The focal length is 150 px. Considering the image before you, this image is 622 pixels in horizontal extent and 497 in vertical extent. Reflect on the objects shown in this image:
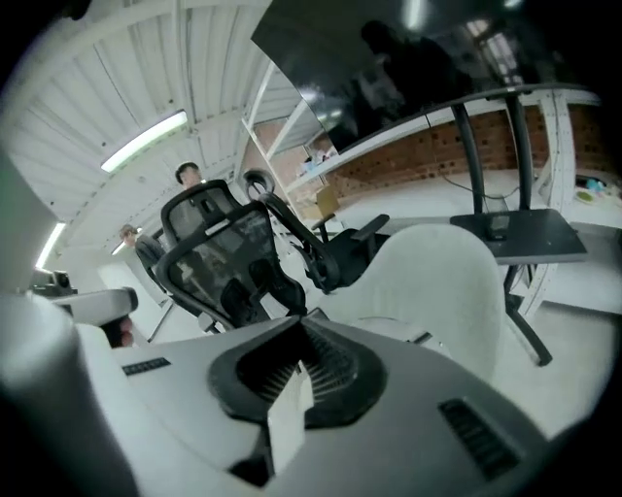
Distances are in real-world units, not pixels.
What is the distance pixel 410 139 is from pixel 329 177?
1.066 metres

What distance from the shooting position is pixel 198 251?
1.461 feet

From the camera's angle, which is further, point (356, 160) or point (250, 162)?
point (250, 162)

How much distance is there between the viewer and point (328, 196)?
1276mm

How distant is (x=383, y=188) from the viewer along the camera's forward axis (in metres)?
1.271

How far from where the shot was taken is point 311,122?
3.426 feet

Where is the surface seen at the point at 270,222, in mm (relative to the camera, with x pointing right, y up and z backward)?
(-166, 123, -708)

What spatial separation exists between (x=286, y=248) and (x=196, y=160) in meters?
2.988

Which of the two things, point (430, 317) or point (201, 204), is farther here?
point (201, 204)

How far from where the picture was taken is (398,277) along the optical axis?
0.315 meters

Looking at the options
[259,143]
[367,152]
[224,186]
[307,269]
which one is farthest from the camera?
[259,143]

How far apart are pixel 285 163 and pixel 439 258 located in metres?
2.519

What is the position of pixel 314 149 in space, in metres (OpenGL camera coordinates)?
(0.126, 1.254, -1.657)

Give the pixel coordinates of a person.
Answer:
(190, 177)

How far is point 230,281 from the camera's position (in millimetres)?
579

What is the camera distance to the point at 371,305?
0.394 metres

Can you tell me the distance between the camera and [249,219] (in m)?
0.594

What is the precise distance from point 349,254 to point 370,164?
100.5 cm
